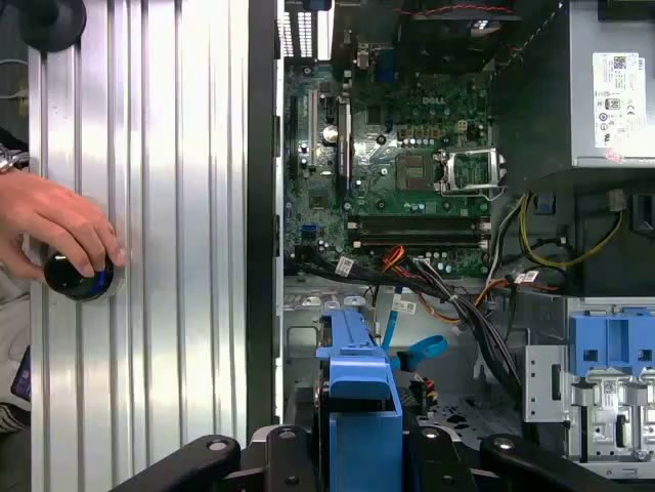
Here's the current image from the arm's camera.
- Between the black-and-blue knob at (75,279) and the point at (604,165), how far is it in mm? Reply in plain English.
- About 509 millimeters, straight-line.
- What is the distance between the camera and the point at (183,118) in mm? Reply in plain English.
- Looks like 478 millimeters.
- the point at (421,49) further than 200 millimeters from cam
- yep
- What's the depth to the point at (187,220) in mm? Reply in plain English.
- Depth: 478 millimeters.
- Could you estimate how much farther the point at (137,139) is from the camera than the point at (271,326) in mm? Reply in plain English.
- It's 173 millimeters farther away.
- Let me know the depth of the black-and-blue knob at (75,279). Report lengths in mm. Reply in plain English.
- The black-and-blue knob at (75,279) sits about 424 millimeters away.
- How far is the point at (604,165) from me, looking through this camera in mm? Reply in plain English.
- Close to 326 millimeters.
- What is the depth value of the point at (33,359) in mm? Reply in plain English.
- Around 471 millimeters.
